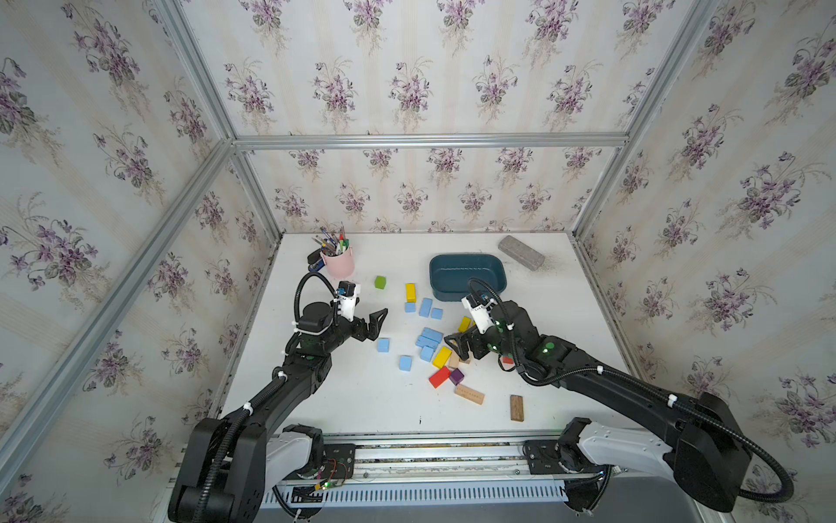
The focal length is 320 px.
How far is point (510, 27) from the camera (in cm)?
78.4
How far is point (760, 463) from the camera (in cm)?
63.3
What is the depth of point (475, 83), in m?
0.877
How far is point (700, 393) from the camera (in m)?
0.766
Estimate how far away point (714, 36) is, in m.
0.723
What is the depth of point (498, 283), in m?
1.070
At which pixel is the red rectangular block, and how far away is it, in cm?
(436, 379), 87.0 cm
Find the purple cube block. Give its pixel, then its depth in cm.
(456, 375), 85.7 cm
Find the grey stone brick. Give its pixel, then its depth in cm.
(521, 252), 113.7 cm
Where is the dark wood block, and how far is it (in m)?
(516, 401), 0.826 m
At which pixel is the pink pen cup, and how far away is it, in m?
(341, 266), 1.033 m
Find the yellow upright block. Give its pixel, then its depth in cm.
(410, 289), 103.4 cm
